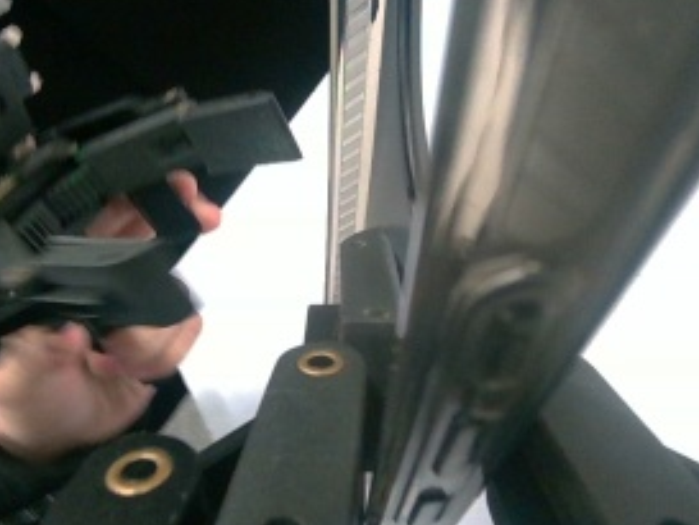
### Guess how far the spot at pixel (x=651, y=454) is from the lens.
60 mm

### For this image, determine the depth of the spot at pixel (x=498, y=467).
74 mm

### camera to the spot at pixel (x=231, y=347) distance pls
393 mm

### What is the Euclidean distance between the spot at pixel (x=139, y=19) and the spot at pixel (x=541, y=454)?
977 mm

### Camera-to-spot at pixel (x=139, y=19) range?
875 mm

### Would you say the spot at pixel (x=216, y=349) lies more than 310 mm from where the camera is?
yes

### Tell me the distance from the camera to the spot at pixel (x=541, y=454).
64 mm

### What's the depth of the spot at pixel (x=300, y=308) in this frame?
359 mm

